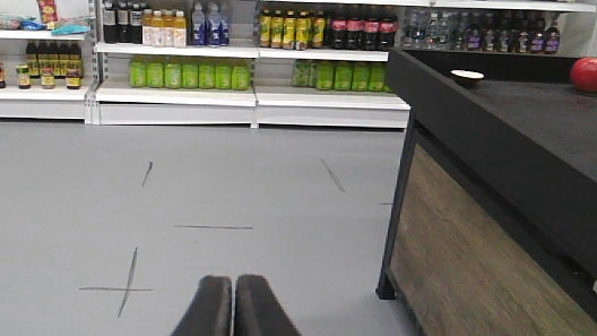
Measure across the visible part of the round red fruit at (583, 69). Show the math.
Actual size ~ 9.2 cm
Edges: (583, 57), (583, 92)
Apparent size = 92 - 57 = 35 px
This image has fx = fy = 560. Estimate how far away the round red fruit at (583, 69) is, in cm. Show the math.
Depth = focal length * actual size / apparent size = 560 * 9.2 / 35 = 147.2 cm
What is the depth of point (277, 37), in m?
3.146
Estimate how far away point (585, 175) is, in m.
0.749
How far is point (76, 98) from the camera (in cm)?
311.6
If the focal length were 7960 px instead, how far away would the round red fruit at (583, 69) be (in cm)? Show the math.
Depth = focal length * actual size / apparent size = 7960 * 9.2 / 35 = 2092.3 cm
